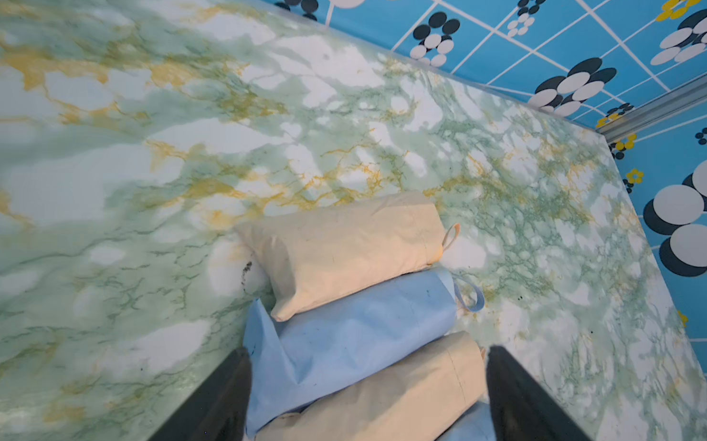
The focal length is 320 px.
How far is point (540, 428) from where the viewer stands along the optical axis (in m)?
0.071

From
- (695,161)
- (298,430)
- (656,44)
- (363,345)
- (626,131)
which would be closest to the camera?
(298,430)

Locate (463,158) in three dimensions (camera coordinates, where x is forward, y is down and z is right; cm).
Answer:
(42.3, -7.9, 14.9)

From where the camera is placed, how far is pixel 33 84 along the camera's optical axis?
8.25 inches

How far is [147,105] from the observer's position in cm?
24.2

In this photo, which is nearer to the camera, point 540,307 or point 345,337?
point 345,337

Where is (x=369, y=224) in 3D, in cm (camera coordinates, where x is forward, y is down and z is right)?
(26.2, 0.1, 1.4)

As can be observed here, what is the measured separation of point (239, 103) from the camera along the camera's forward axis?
0.921ft

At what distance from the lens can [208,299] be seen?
0.755 ft

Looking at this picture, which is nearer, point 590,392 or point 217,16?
point 217,16

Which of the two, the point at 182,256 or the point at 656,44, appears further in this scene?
the point at 656,44

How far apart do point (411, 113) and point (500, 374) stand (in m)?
0.353

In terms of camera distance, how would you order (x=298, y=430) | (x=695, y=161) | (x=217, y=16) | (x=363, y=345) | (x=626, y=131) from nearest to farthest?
(x=298, y=430) < (x=363, y=345) < (x=217, y=16) < (x=695, y=161) < (x=626, y=131)

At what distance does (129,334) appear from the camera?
8.03 inches

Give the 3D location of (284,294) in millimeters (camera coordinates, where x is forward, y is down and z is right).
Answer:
(220, 45, -45)

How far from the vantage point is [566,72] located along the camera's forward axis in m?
0.545

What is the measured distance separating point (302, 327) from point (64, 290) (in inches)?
5.46

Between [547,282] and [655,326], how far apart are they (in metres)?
0.296

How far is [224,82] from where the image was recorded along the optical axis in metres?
0.279

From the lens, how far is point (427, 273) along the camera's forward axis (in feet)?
0.933

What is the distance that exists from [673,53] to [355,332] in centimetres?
73.6

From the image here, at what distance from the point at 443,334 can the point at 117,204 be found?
0.259 m

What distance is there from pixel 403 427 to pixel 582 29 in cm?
56.4
